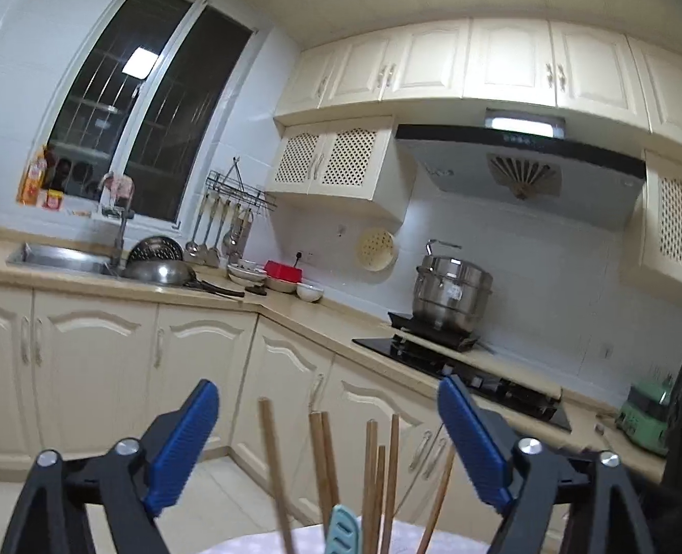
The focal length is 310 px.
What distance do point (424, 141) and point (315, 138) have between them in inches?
29.84

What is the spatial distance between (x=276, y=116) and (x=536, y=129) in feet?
4.54

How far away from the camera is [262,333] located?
119.5 cm

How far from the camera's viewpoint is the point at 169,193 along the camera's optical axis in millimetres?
1414

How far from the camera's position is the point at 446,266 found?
103.0 centimetres

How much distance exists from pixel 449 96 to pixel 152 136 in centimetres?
136.6

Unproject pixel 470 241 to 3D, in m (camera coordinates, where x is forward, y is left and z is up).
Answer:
(1.345, -0.589, 0.166)

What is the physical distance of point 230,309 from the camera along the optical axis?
111.1 centimetres

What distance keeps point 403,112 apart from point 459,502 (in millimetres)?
1465

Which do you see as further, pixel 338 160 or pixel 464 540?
pixel 338 160

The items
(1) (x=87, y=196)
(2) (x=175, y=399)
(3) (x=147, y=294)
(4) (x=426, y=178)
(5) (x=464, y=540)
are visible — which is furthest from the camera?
(4) (x=426, y=178)

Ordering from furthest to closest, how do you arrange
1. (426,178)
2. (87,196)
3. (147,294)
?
(426,178)
(87,196)
(147,294)

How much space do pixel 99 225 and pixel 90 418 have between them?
2.759 ft

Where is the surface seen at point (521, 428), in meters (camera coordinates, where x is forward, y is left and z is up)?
(0.608, -0.447, -0.360)

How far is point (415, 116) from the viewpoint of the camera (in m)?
1.24

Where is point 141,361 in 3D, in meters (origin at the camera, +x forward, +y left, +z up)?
(0.855, 0.655, -0.268)

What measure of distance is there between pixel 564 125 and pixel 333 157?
1.06 m

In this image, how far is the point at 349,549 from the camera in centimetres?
13.5

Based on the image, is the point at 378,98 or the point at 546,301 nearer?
the point at 546,301

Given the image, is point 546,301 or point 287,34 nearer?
point 546,301

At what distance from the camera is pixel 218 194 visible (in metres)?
1.54

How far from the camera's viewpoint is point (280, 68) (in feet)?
5.19

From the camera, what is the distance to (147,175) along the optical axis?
1.29 m
